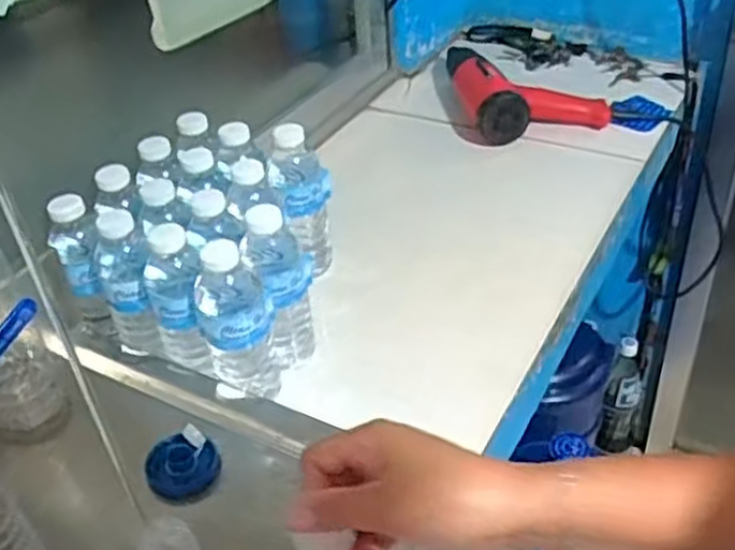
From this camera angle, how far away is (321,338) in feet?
2.581

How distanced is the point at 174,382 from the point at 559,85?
77.7cm

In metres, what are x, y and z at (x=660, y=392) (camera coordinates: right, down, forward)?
(0.583, 0.235, 1.567)

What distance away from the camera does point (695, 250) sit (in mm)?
1277

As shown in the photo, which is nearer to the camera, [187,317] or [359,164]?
[187,317]

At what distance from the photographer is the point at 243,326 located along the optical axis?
2.174 ft

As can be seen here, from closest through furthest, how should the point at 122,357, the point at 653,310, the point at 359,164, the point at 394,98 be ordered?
1. the point at 122,357
2. the point at 359,164
3. the point at 394,98
4. the point at 653,310

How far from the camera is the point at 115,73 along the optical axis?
3.516ft

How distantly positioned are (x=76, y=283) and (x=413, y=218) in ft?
1.293

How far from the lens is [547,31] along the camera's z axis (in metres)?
1.282

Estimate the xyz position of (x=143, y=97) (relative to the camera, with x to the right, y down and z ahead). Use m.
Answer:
(-0.314, -0.250, 1.105)

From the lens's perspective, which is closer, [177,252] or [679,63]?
[177,252]

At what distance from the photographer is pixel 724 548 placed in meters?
0.381

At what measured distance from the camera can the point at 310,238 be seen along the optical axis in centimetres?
83.9

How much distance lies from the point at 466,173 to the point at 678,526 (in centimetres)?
70.1

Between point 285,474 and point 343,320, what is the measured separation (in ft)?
0.715

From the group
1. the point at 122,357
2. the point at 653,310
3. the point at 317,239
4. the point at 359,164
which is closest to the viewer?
the point at 122,357

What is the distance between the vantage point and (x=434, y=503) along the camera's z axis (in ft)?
1.250

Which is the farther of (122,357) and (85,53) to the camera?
(85,53)

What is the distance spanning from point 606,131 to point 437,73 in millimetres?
301

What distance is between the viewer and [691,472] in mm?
385

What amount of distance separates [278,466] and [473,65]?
0.675m

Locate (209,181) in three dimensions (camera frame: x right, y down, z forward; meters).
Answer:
(-0.156, -0.092, 0.777)
